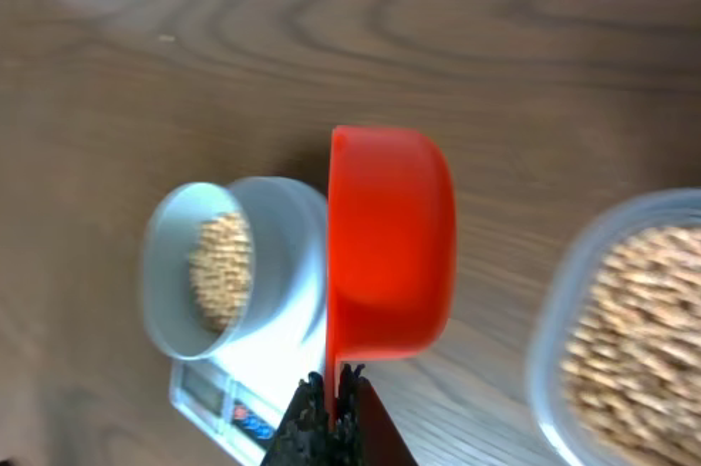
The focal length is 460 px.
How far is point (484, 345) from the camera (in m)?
0.269
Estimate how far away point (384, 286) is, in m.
0.089
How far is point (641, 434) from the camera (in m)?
0.174
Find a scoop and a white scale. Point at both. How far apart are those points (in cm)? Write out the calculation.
Scoop: at (390, 179), depth ≈ 9.3 cm
White scale: at (232, 388), depth ≈ 36.7 cm
Gap in the image plane ≈ 14.9 cm
Depth gap = 36.7 - 9.3 = 27.4 cm
Total distance = √(gap in the image plane² + depth gap²) = √(14.9² + 27.4²) = 31.2 cm
